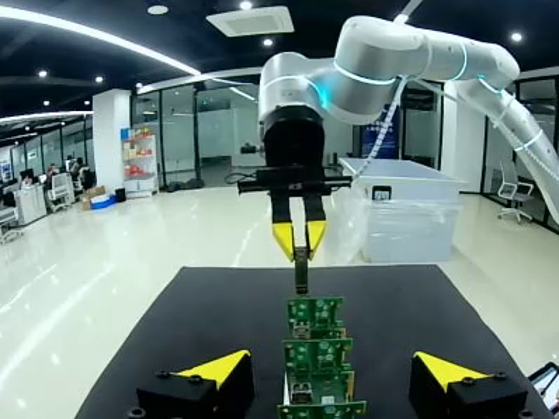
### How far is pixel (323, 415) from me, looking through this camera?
approx. 17.8 cm

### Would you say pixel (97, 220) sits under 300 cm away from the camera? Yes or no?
no

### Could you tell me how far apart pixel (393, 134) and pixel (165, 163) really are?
approx. 463.0 cm

